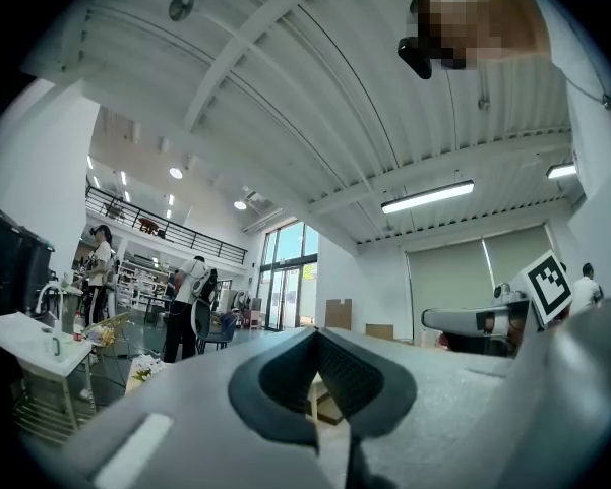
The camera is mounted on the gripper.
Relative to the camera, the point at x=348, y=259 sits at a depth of 386 cm.
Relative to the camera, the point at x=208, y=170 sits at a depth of 570 cm.
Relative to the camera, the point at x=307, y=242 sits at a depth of 550 cm.
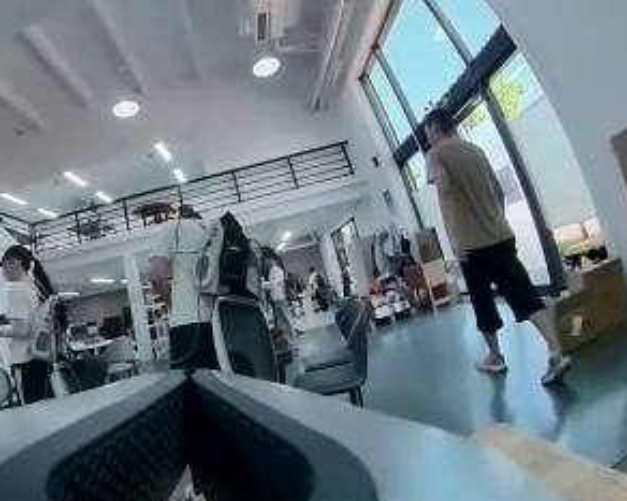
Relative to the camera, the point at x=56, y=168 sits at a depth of 554 cm.
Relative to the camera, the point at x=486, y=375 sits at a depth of 251 cm.
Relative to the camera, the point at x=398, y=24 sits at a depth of 457 cm.
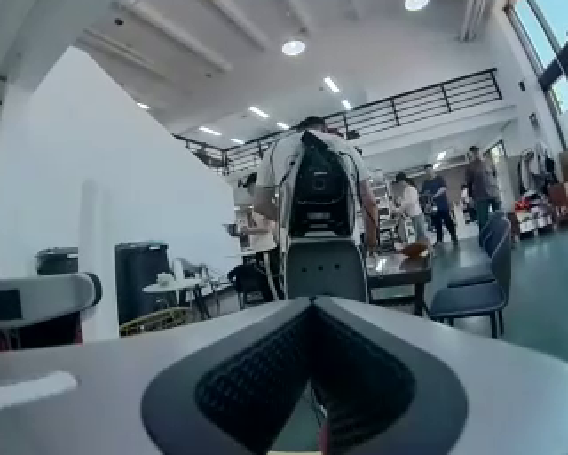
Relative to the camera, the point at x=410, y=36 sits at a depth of 489 cm.
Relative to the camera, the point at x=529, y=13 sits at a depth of 256 cm.
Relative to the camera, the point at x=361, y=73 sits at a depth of 562 cm.
